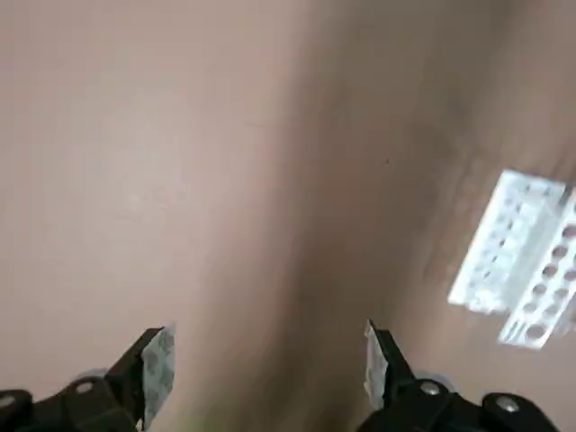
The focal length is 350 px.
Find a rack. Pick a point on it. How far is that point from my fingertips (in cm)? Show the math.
Where the fingertips would meet: at (271, 334), depth ≈ 15.6 cm
Rack: at (522, 260), depth ≈ 48.8 cm
Ahead = object depth - fingertip depth = 48.8 - 15.6 = 33.2 cm
Right of the fingertips ≈ 33.6 cm
Down from the fingertips ≈ 0.5 cm
Distance = √(ahead² + right² + down²) = √(33.2² + 33.6² + 0.5²) = 47.2 cm
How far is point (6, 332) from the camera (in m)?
0.51
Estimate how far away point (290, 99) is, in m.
0.43
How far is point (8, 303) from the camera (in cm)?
49.1
